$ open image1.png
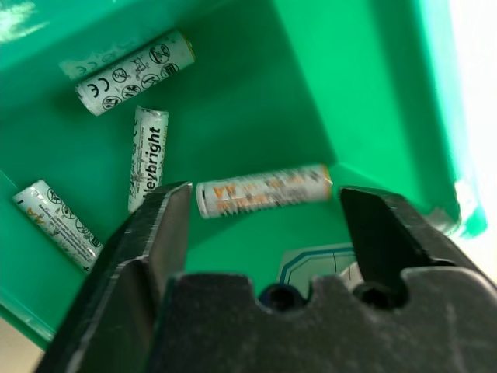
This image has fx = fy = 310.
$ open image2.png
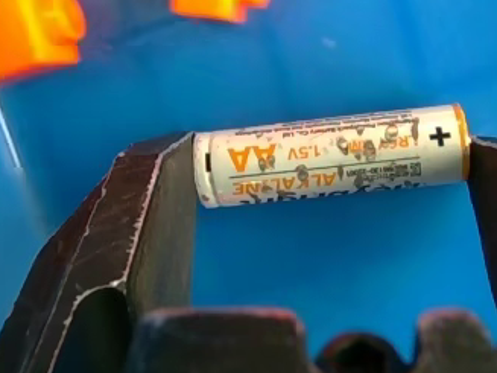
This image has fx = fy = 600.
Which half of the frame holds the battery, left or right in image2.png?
right

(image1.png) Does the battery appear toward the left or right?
left

